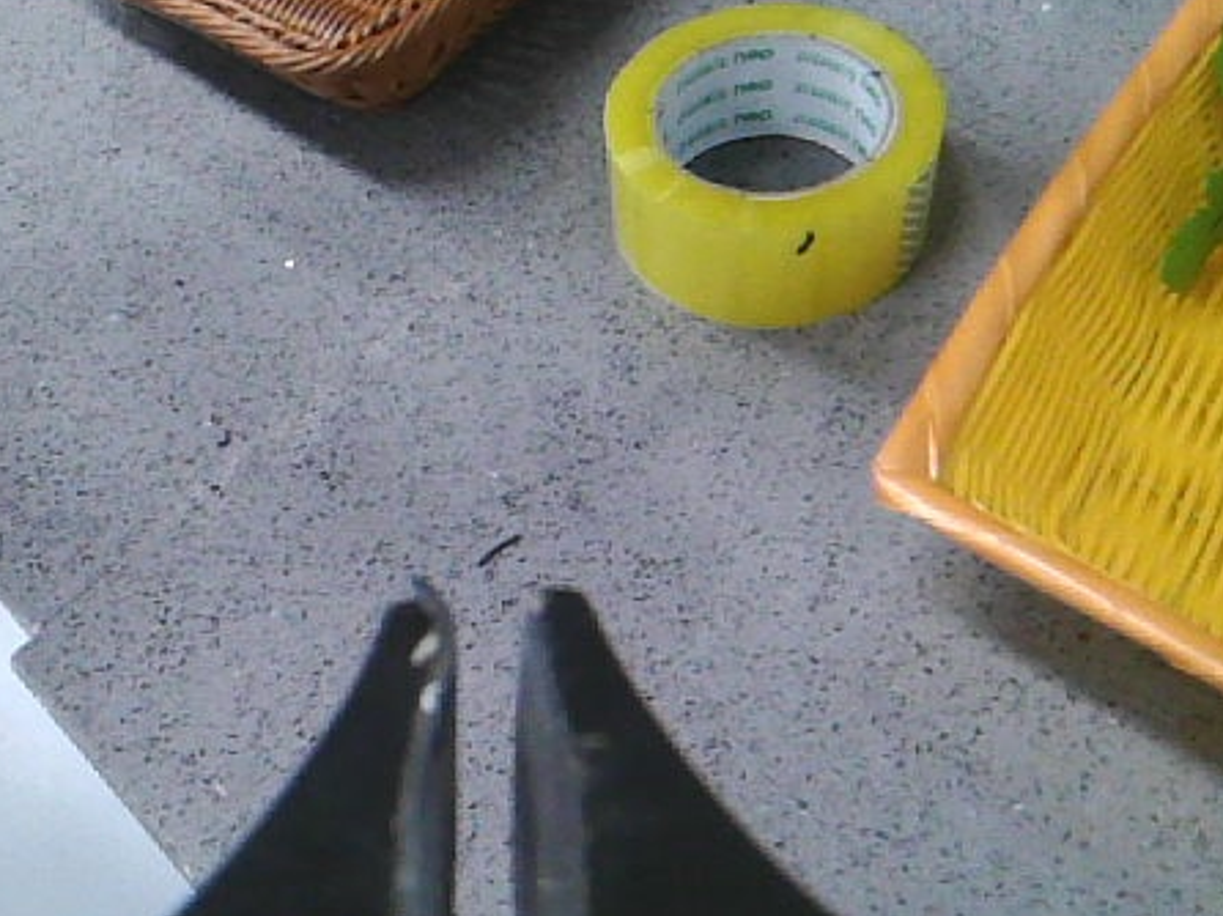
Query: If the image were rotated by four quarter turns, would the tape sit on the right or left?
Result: right
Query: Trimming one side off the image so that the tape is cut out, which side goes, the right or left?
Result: right
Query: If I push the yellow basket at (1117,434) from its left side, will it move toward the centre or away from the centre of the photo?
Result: away from the centre
